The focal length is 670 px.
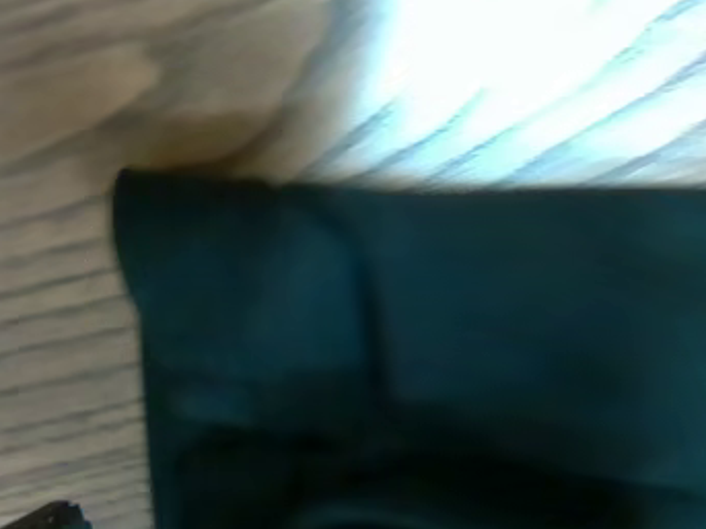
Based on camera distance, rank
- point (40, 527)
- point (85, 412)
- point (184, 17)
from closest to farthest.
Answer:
point (40, 527), point (184, 17), point (85, 412)

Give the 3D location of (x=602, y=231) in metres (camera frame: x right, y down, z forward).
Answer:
(0.056, -0.007, 0.145)

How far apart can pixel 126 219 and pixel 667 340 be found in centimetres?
12.4

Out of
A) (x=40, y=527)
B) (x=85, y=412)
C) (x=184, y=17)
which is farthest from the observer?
(x=85, y=412)

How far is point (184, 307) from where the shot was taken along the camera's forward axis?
14.5cm

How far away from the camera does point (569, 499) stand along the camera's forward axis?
165mm

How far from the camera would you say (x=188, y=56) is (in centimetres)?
13.4

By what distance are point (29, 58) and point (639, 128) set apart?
0.399 ft

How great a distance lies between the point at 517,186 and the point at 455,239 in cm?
1.7

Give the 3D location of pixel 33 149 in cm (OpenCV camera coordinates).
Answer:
(-6.2, -2.2, 13.9)

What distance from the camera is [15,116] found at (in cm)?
13.7

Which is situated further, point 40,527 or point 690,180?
point 690,180

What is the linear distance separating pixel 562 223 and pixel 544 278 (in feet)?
0.04

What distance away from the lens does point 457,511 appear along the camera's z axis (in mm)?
162

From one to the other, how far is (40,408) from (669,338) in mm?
147

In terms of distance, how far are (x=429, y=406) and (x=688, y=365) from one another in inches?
2.52

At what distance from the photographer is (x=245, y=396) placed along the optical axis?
153 mm

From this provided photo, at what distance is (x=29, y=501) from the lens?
0.536ft

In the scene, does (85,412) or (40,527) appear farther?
(85,412)

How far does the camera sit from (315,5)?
13.1 centimetres

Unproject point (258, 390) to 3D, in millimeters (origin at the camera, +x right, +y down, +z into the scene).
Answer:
(-21, 28, 152)

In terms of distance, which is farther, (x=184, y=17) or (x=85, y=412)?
(x=85, y=412)

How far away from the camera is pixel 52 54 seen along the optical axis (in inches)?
5.25
